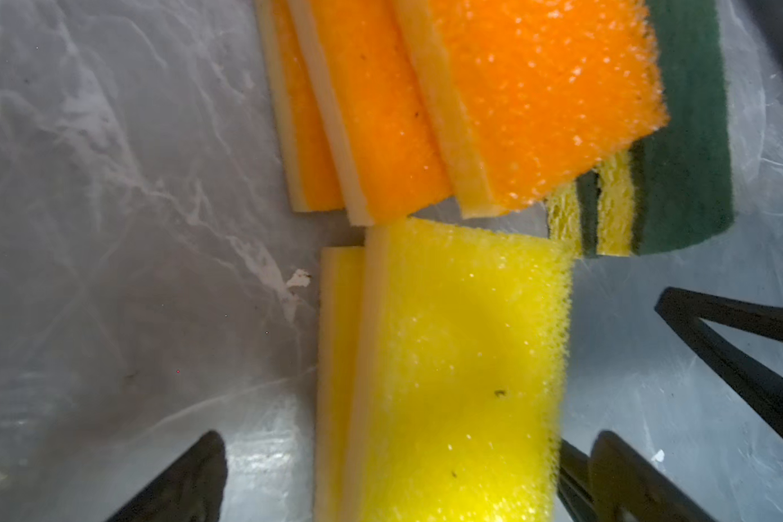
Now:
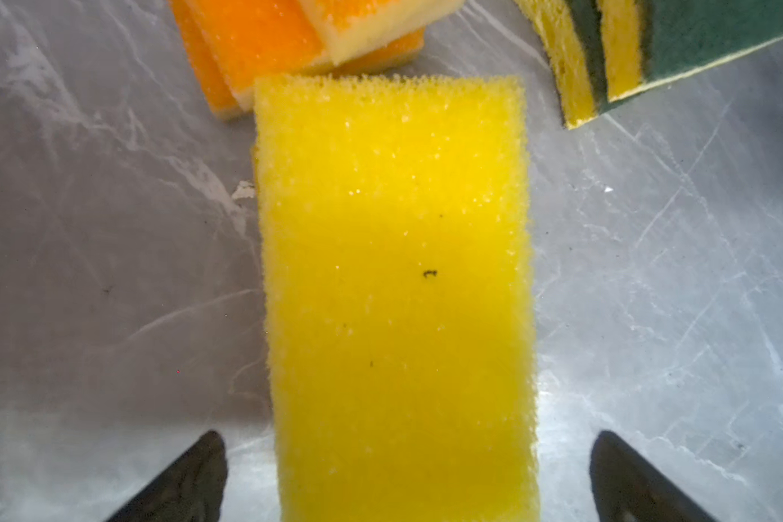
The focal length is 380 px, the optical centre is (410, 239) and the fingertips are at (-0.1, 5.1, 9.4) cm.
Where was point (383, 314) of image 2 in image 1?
[463, 424]
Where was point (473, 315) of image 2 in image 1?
[524, 430]
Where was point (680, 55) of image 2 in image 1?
[658, 245]
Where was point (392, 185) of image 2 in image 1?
[481, 317]
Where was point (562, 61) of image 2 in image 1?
[558, 207]
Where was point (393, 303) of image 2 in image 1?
[471, 415]
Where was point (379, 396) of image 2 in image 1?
[454, 503]
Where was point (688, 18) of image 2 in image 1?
[665, 222]
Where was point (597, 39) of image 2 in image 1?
[594, 207]
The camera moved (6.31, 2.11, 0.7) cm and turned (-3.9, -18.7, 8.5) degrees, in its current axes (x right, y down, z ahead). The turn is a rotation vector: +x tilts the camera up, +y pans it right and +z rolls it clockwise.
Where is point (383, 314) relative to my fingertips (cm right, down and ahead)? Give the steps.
In image 1: (463, 424)
Lens distortion: small
Without the rotation = (463, 424) rotated by (3.9, 18.7, -8.5) degrees = (625, 392)
Parallax in x = 625 - 383 = 242 px
Pixels from centre = 625 - 410 = 215 px
Depth = (focal length * move right - pixels from centre * move ahead) / parallax = (380 * 6.31 - 215 * 0.7) / 242 = (2397.8 - 150.5) / 242 = 2247.3 / 242 = 9.3 cm
Right of the camera = (x - centre x) * depth / focal length = (383 - 410) * 9.3 / 380 = -0.7 cm
Down from the camera = (y - centre y) * depth / focal length = (314 - 239) * 9.3 / 380 = 1.8 cm
Offset = (right, down, depth) - fingertips = (-0.7, 1.8, 9.3) - (-0.1, 5.1, 9.4) = (-0.6, -3.3, -0.1) cm
Between the fingers? no
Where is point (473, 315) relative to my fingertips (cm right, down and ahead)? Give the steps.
In image 1: (524, 430)
Lens distortion: small
Without the rotation = (524, 430) rotated by (3.9, 18.7, -8.5) degrees = (704, 399)
Parallax in x = 704 - 473 = 231 px
Pixels from centre = 704 - 410 = 294 px
Depth = (focal length * move right - pixels from centre * move ahead) / parallax = (380 * 6.31 - 294 * 0.7) / 231 = (2397.8 - 205.8) / 231 = 2192 / 231 = 9.5 cm
Right of the camera = (x - centre x) * depth / focal length = (473 - 410) * 9.5 / 380 = 1.6 cm
Down from the camera = (y - centre y) * depth / focal length = (315 - 239) * 9.5 / 380 = 1.9 cm
Offset = (right, down, depth) - fingertips = (1.6, 1.9, 9.5) - (-0.1, 5.1, 9.4) = (1.7, -3.2, 0.1) cm
Between the fingers? no
